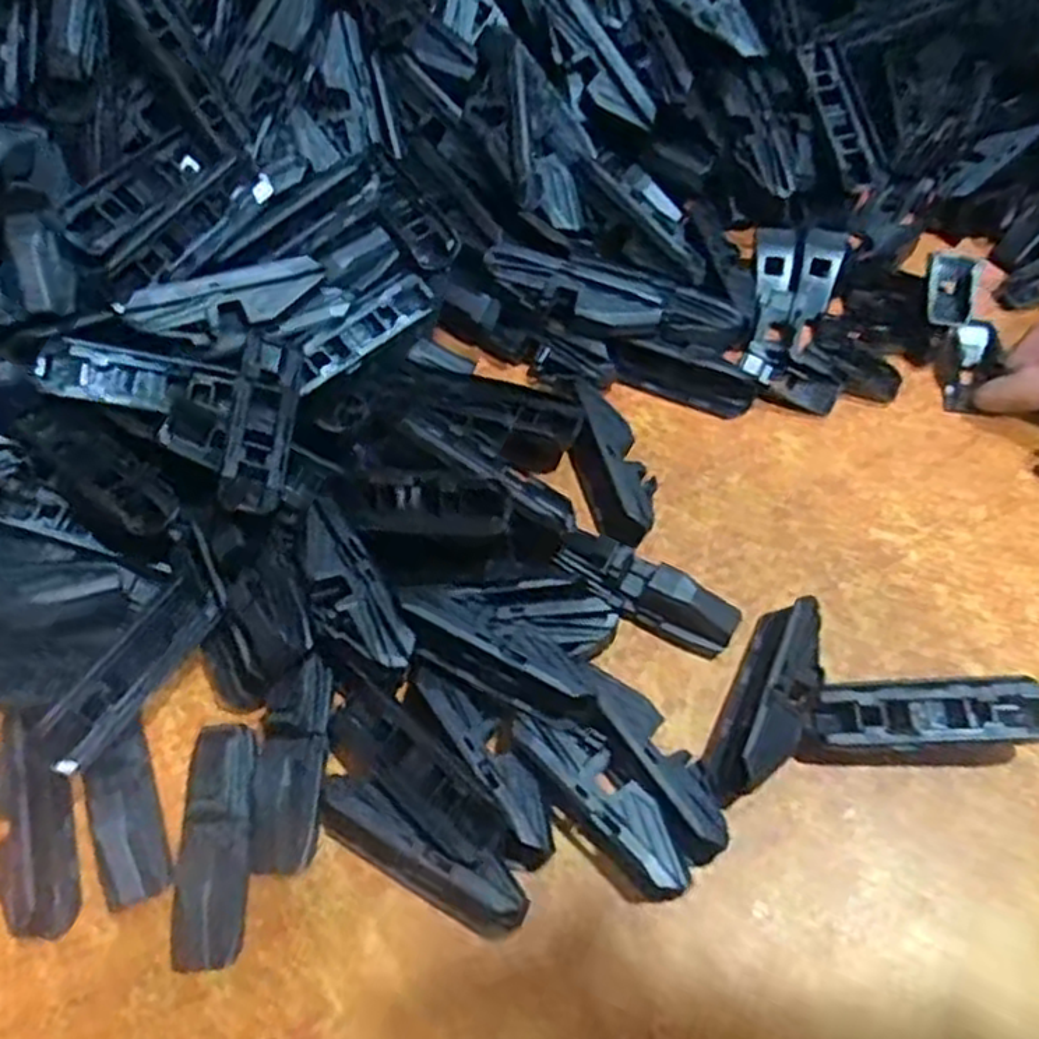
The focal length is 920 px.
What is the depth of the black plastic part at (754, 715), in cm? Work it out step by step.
Edge pixels: (812, 596), (726, 806)
Real size ≈ 7.5 cm
Apparent size = √((812 - 726)² + (806 - 596)²) = 227 px
Distance = focal length · real size / apparent size = 920 · 7.5 / 227 = 30.4 cm
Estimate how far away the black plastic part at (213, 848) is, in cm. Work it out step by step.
Edge pixels: (227, 724), (203, 971)
Real size ≈ 7.9 cm
Apparent size = √((227 - 203)² + (971 - 724)²) = 248 px
Distance = focal length · real size / apparent size = 920 · 7.9 / 248 = 29.3 cm
